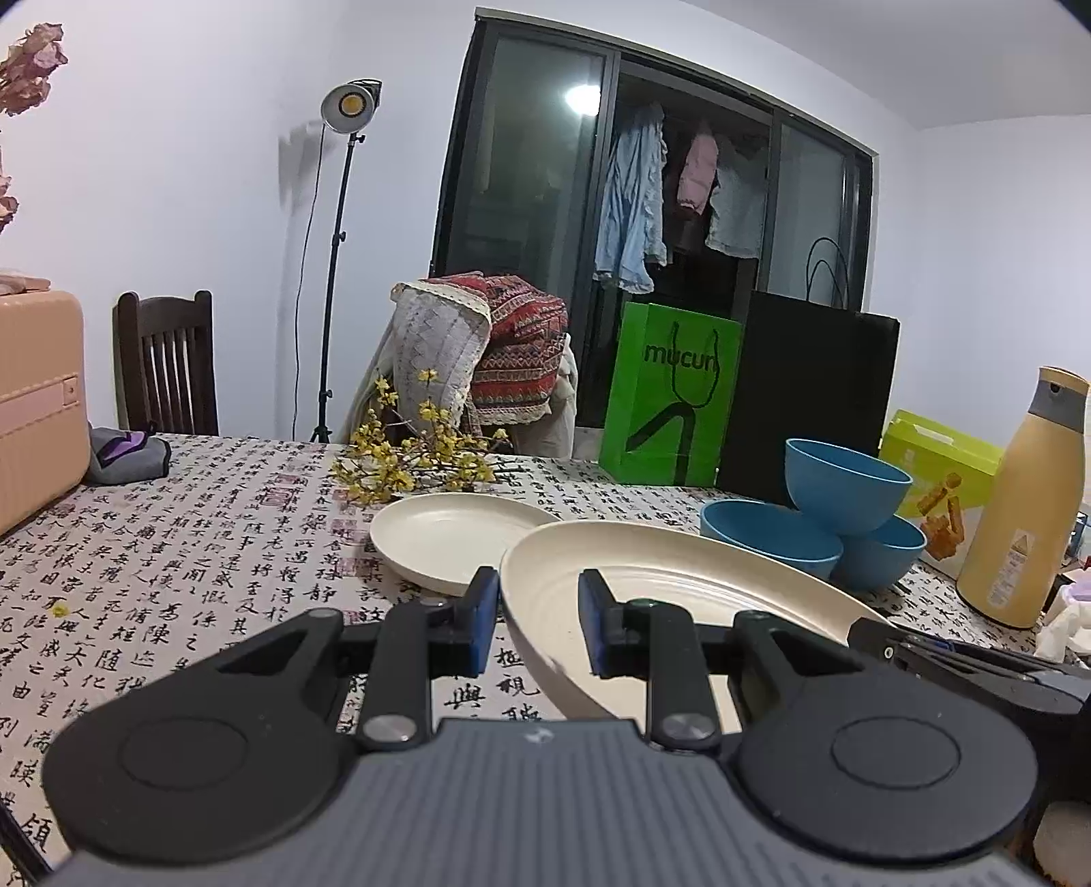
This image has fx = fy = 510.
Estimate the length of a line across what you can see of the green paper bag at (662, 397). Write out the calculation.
Actual span ≈ 19.2 cm
Edges: (611, 388), (729, 409)
Apparent span = √((729 - 611)² + (409 - 388)²) = 120 px
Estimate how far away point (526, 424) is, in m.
1.276
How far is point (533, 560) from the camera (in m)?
0.193
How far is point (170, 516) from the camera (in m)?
0.437
